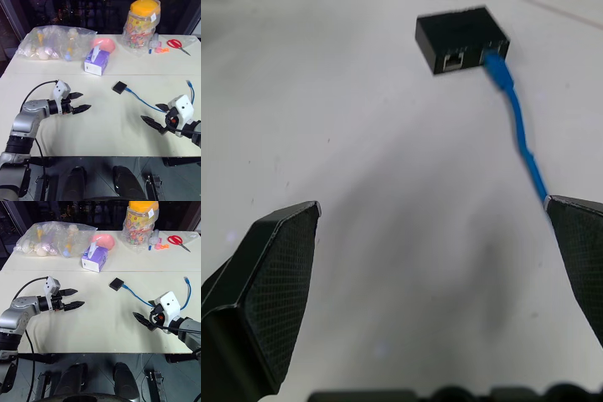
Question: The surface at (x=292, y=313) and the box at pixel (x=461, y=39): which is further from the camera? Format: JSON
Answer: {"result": "box at pixel (x=461, y=39)"}

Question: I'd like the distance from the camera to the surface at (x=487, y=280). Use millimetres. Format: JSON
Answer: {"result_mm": 157}

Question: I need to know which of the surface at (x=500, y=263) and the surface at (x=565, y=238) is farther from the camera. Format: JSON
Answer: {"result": "surface at (x=500, y=263)"}

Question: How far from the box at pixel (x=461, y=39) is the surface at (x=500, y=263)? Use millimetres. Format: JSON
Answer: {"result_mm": 147}

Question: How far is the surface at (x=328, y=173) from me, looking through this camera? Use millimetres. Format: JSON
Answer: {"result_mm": 186}

